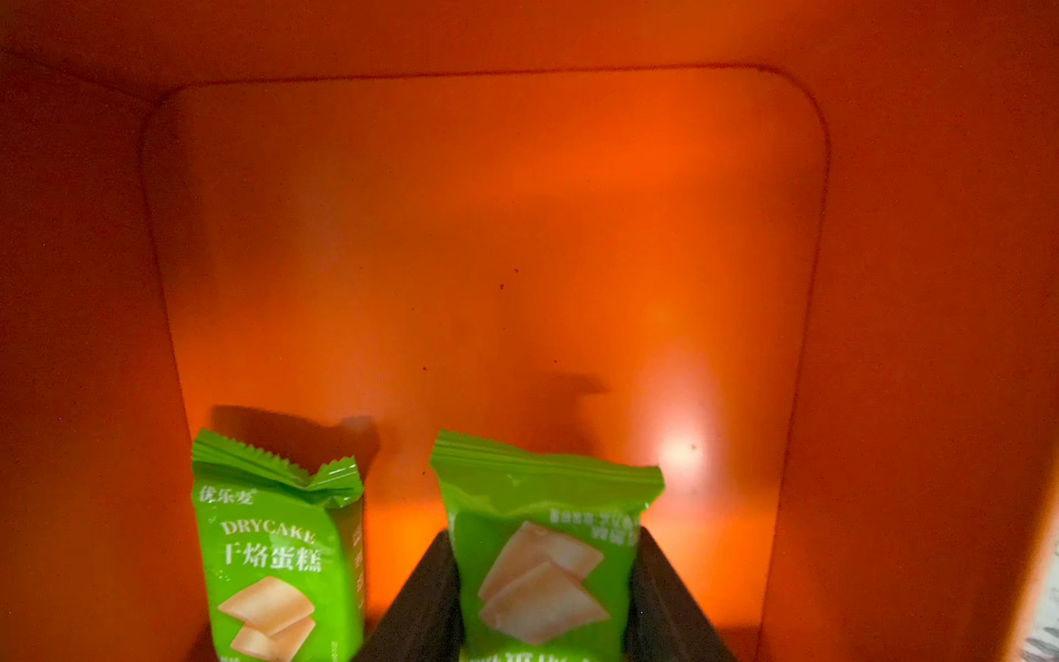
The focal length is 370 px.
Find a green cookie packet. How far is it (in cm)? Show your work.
Position in the image: (281, 539)
Edge pixels: (200, 545), (362, 545)
Size in the image = 362 − 200 = 162 px
True size ≈ 4.6 cm
Distance = focal length × true size ÷ size in the image = 370 × 4.6 ÷ 162 = 10.5 cm
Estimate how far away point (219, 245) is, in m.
0.108
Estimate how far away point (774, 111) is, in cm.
8.9
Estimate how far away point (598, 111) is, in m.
0.092
